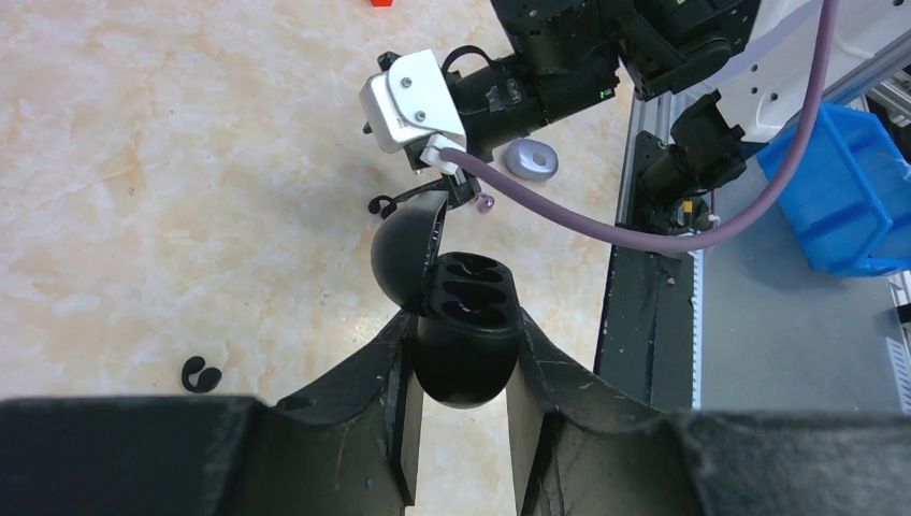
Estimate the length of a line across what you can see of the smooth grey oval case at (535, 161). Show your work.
Actual size ≈ 6.3 cm
Edge pixels: (504, 151), (556, 169)
Apparent size = √((556 - 504)² + (169 - 151)²) = 55 px
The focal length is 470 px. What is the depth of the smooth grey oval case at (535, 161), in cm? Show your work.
Depth = focal length · actual size / apparent size = 470 · 6.3 / 55 = 53.8 cm
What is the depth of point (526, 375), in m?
0.091
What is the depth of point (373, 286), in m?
0.411
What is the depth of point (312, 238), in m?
0.408
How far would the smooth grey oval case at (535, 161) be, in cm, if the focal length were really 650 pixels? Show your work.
Depth = focal length · actual size / apparent size = 650 · 6.3 / 55 = 74.5 cm
